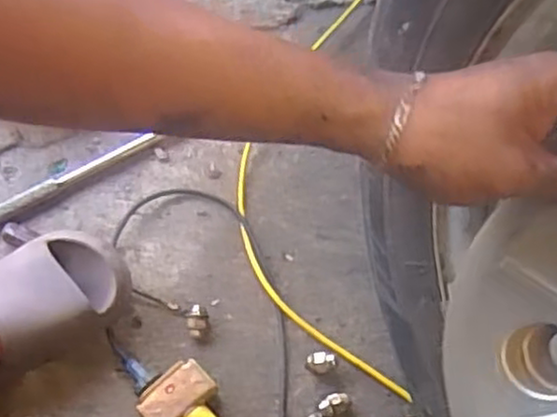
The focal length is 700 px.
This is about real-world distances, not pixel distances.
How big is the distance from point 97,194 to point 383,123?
0.529 m

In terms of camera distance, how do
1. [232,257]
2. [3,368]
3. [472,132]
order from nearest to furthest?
[472,132] → [3,368] → [232,257]

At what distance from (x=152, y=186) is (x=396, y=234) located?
1.054 feet

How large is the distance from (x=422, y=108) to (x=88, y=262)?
458mm

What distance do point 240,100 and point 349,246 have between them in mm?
496

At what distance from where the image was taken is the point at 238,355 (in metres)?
0.755

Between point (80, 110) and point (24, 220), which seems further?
point (24, 220)

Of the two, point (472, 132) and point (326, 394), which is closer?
point (472, 132)

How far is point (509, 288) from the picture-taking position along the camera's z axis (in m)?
0.407

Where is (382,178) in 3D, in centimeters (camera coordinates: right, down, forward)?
(8.8, -2.4, 62.3)

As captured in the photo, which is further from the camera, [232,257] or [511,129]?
[232,257]

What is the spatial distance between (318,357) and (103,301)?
231mm

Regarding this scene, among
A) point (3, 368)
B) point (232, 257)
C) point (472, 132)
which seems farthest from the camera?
point (232, 257)

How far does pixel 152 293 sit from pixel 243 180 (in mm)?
174

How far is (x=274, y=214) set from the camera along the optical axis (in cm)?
82.3

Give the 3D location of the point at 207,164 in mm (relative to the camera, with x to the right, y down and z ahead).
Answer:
(-86, -51, 836)

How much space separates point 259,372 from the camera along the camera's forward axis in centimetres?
74.8

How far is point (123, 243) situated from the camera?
0.786m

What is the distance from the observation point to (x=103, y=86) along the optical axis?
0.334 m

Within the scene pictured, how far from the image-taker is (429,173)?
347 mm

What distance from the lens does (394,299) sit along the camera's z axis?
626 millimetres

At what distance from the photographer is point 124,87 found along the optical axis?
336mm

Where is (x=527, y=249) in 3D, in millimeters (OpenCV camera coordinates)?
(134, 24, 397)
